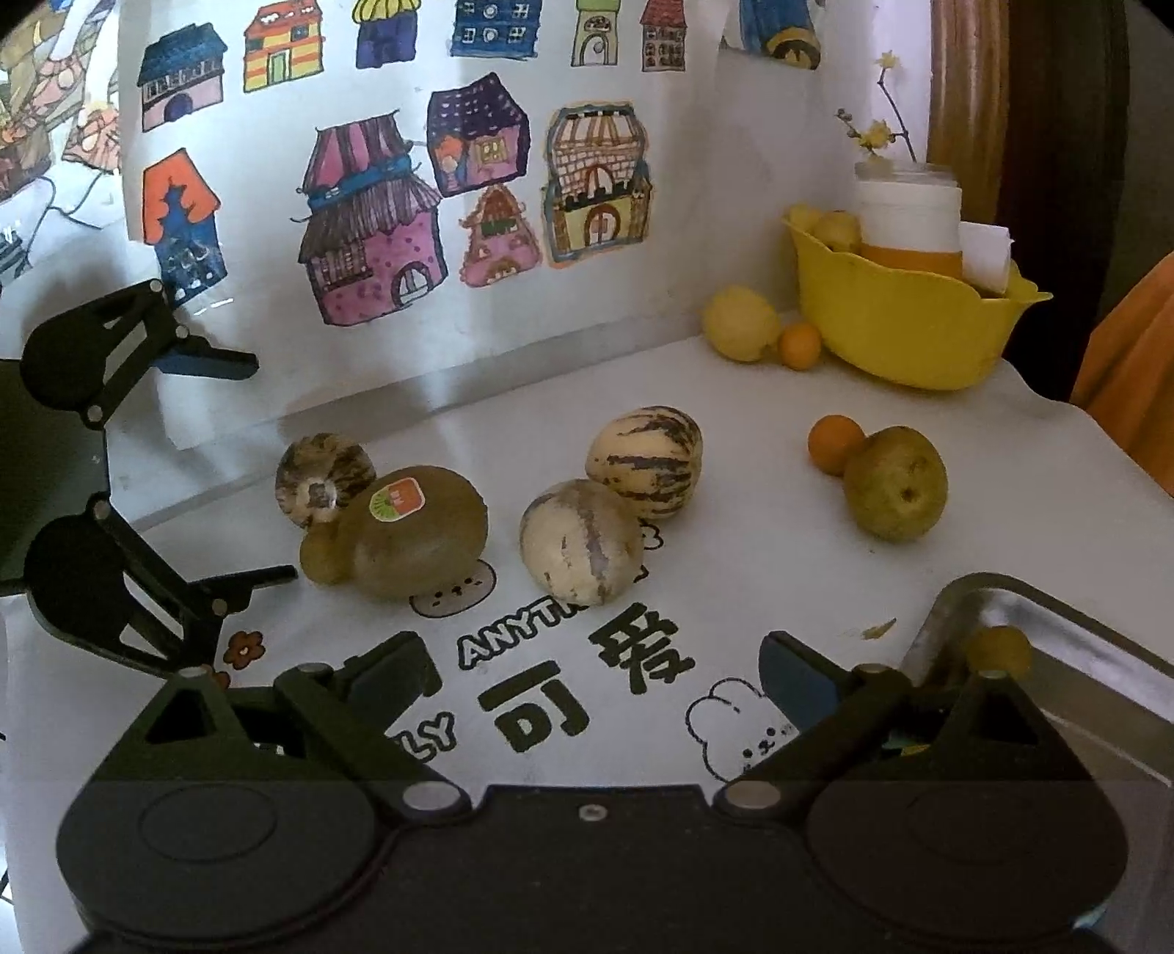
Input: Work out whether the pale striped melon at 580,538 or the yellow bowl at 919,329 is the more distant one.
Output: yellow bowl
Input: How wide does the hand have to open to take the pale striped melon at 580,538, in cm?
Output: 4.6
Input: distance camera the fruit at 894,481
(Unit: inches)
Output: 8.3
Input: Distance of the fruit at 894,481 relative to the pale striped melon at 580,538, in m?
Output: 0.137
